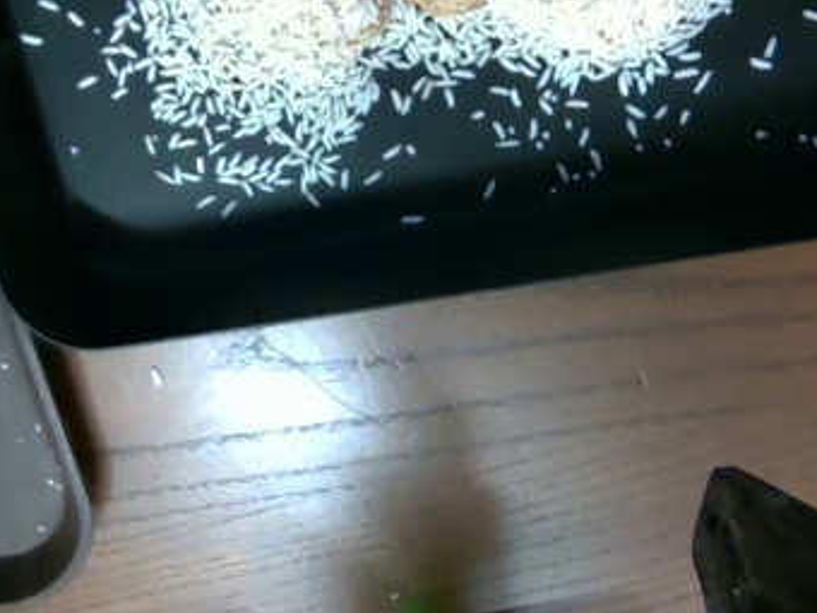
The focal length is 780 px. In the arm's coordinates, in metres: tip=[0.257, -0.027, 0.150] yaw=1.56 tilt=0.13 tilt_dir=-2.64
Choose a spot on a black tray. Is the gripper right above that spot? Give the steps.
Black tray: pixel (128, 270)
Spot straight below the gripper: (331, 209)
Error right in the picture ≈ -0.067 m
Error up in the picture ≈ -0.022 m
Picture right, in the arm's axes = (cos(yaw), sin(yaw)) = (cos(1.56), sin(1.56)) = (0.011, 1.000)
Picture up, in the arm's axes = (-sin(yaw), cos(yaw)) = (-1.000, 0.011)
Move = error right · picture right + error up · picture up = -0.067 · (0.011, 1.000) + (-0.022) · (-1.000, 0.011) = (0.021, -0.067) m
Target = tip + move = (0.257, -0.027) + (0.021, -0.067) = (0.278, -0.094) m
Distance to move = √(0.021² + (-0.067)²) = 0.070 m
Lined up (within 0.02 m)? 0.070 ≥ 0.02, so no
